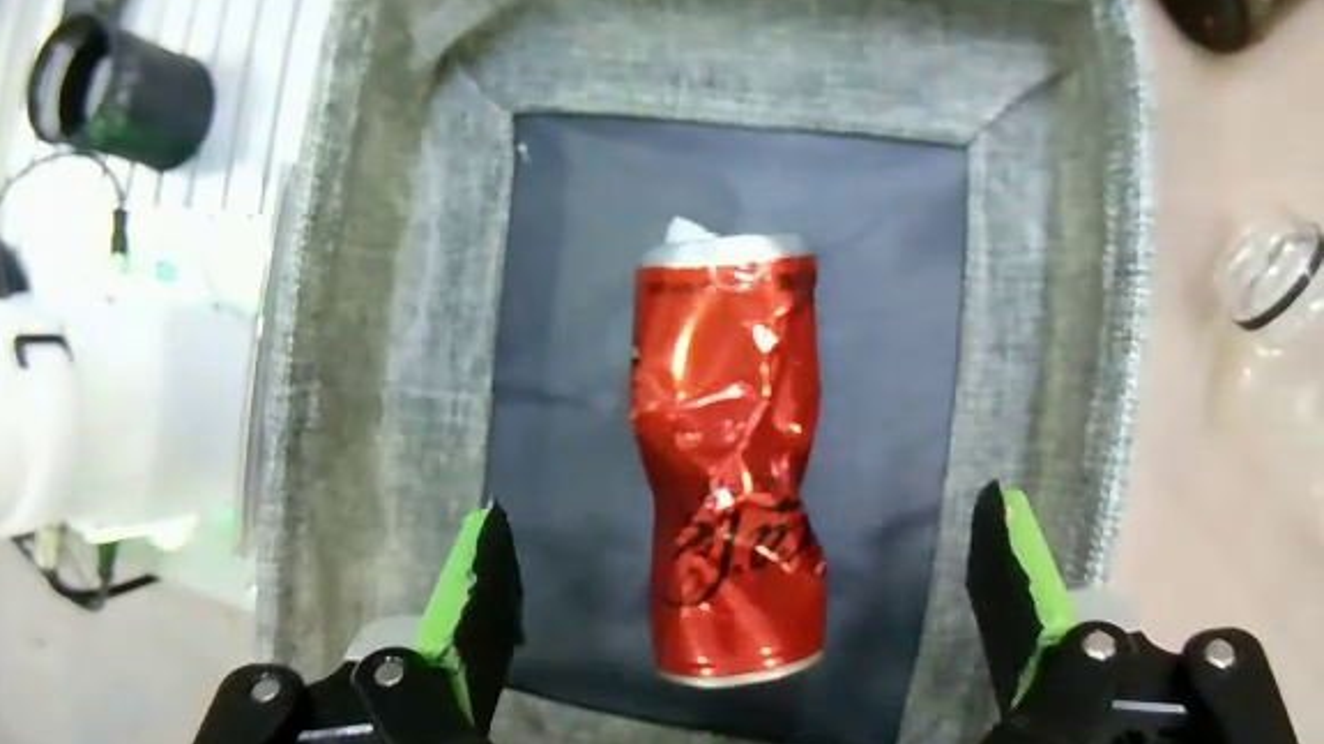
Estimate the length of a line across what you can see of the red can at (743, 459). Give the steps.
True size ~ 4.4 cm
Edge pixels: (644, 463), (808, 458)
Size in the image = sqrt((808 - 644)**2 + (463 - 458)**2) = 164 px
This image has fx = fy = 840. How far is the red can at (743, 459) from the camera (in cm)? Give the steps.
Distance = focal length * true size / size in the image = 840 * 4.4 / 164 = 22.5 cm
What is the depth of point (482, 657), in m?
0.109
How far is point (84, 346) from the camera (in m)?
0.367
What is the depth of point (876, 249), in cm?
25.3
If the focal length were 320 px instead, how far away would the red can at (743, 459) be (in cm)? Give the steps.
Distance = focal length * true size / size in the image = 320 * 4.4 / 164 = 8.6 cm
